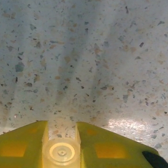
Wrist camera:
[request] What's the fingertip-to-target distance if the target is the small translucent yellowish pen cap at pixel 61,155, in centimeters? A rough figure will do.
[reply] 1 centimeter.
